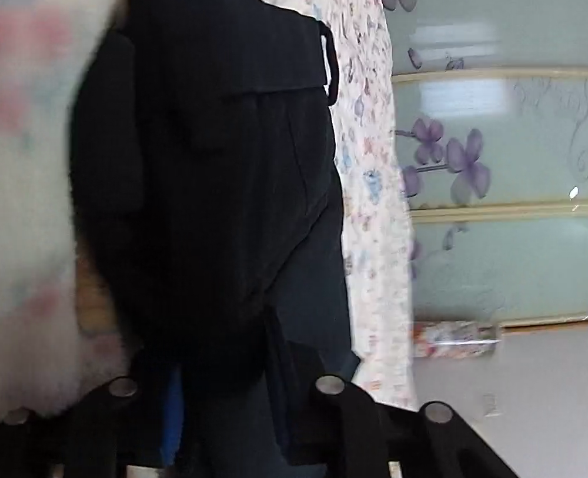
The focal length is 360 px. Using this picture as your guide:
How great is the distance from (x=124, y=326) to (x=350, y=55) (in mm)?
451

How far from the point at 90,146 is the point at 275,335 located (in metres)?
0.071

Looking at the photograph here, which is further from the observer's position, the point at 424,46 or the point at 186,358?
the point at 424,46

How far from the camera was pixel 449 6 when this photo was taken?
1.653m

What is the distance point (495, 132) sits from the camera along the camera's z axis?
1874 millimetres

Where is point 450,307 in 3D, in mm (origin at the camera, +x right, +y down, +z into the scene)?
(1136, 484, 2395)

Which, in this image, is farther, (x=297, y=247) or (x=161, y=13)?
(x=297, y=247)

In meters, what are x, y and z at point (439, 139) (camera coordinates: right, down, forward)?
(0.895, -0.579, 2.005)

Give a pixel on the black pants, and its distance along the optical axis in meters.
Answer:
(223, 175), 0.090 meters

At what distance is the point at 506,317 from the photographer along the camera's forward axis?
228.9cm

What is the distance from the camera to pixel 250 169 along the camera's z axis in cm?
9.9

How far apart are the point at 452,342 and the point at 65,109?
2.474 m

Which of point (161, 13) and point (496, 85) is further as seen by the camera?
point (496, 85)

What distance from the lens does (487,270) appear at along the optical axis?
2217 millimetres

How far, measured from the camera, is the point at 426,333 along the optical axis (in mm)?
2226

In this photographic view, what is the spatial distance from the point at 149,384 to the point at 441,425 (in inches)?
2.71

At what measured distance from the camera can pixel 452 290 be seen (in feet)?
7.702

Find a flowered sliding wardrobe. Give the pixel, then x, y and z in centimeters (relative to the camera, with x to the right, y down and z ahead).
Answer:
[504, 140], at (130.6, -57.1, 187.4)

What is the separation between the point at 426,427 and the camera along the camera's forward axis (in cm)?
6.9
